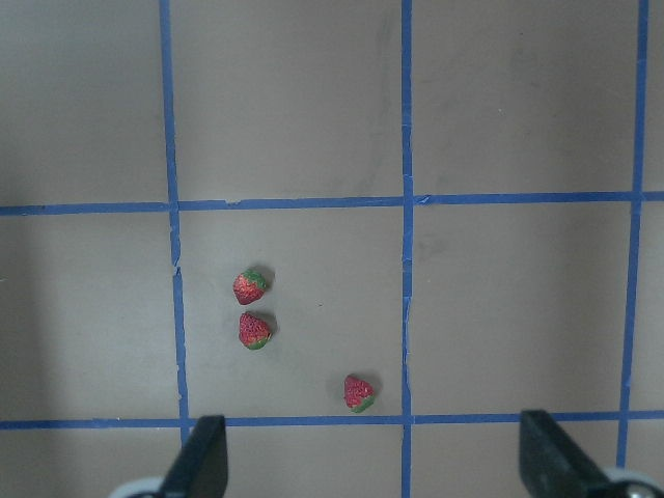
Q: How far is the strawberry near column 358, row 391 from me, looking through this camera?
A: roughly 497 mm
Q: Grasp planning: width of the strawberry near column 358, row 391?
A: roughly 30 mm
